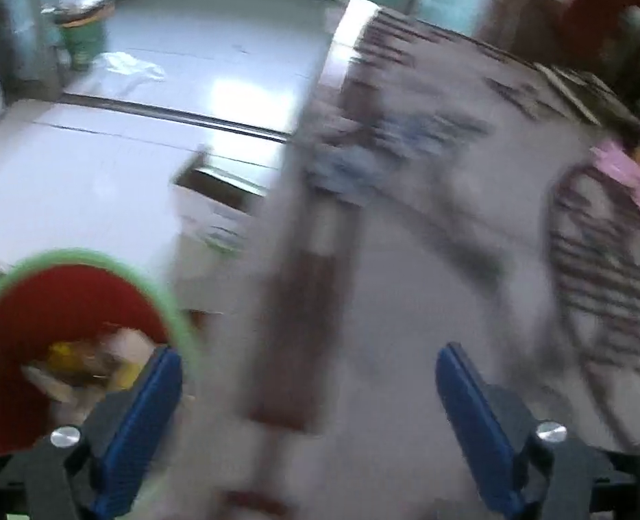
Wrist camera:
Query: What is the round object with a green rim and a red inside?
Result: It is a bin with some trash in it.
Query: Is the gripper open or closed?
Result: It is open.
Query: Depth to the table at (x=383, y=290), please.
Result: roughly 11.5 inches
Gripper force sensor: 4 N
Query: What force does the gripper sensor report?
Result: The gripper force sensor reports 4 N.
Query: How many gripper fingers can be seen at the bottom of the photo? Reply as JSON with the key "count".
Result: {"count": 2}
